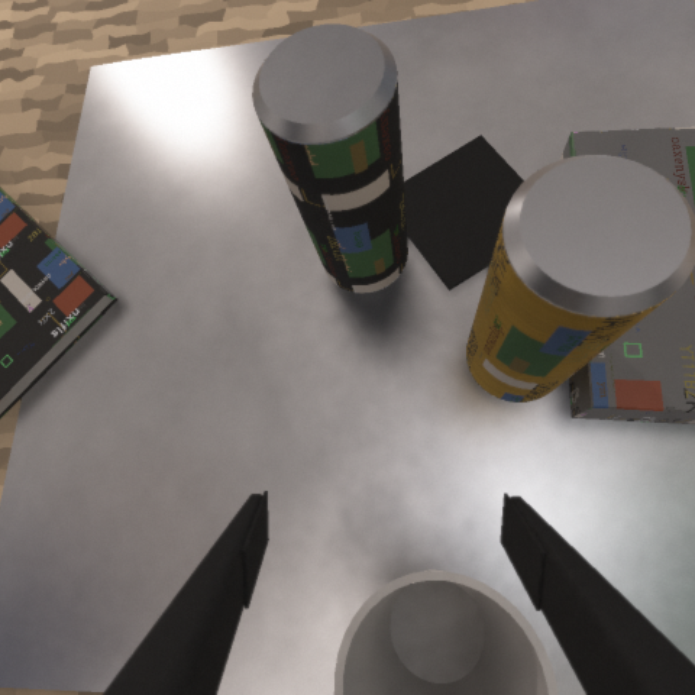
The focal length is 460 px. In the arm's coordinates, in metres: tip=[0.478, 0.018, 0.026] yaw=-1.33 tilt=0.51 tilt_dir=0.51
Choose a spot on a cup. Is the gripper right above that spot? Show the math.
Cup: pixel (440, 642)
Spot straight below the gripper: (402, 506)
Error right in the picture ≈ 0.016 m
Error up in the picture ≈ -0.061 m
Picture right, in the arm's axes = (cos(yaw), sin(yaw)) = (cos(-1.33), sin(-1.33)) = (0.238, -0.971)
Picture up, in the arm's axes = (-sin(yaw), cos(yaw)) = (0.971, 0.238)
Move = error right * picture right + error up * picture up = 0.016 * (0.238, -0.971) + (-0.061) * (0.971, 0.238) = (-0.055, -0.030) m
Goal = tip + move = (0.478, 0.018) + (-0.055, -0.030) = (0.423, -0.012) m
Distance to move = sqrt((-0.055)^2 + (-0.030)^2) = 0.063 m
Lined up (within 0.02 m)? 0.063 >= 0.02, so no
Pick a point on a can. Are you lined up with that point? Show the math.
Can: pixel (576, 271)
Spot straight below the gripper: (402, 506)
Error right in the picture ≈ 0.054 m
Error up in the picture ≈ 0.065 m
Picture right, in the arm's axes = (cos(yaw), sin(yaw)) = (cos(-1.33), sin(-1.33)) = (0.238, -0.971)
Picture up, in the arm's axes = (-sin(yaw), cos(yaw)) = (0.971, 0.238)
Move = error right * picture right + error up * picture up = 0.054 * (0.238, -0.971) + 0.065 * (0.971, 0.238) = (0.076, -0.037) m
Goal = tip + move = (0.478, 0.018) + (0.076, -0.037) = (0.554, -0.019) m
Distance to move = sqrt(0.076^2 + (-0.037)^2) = 0.085 m
Lined up (within 0.02 m)? 0.085 >= 0.02, so no
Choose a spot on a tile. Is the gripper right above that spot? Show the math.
Tile: pixel (459, 209)
Spot straight below the gripper: (402, 506)
Error right in the picture ≈ 0.039 m
Error up in the picture ≈ 0.174 m
Picture right, in the arm's axes = (cos(yaw), sin(yaw)) = (cos(-1.33), sin(-1.33)) = (0.238, -0.971)
Picture up, in the arm's axes = (-sin(yaw), cos(yaw)) = (0.971, 0.238)
Move = error right * picture right + error up * picture up = 0.039 * (0.238, -0.971) + 0.174 * (0.971, 0.238) = (0.178, 0.004) m
Goal = tip + move = (0.478, 0.018) + (0.178, 0.004) = (0.656, 0.022) m
Distance to move = sqrt(0.178^2 + 0.004^2) = 0.178 m
Lined up (within 0.02 m)? 0.178 >= 0.02, so no
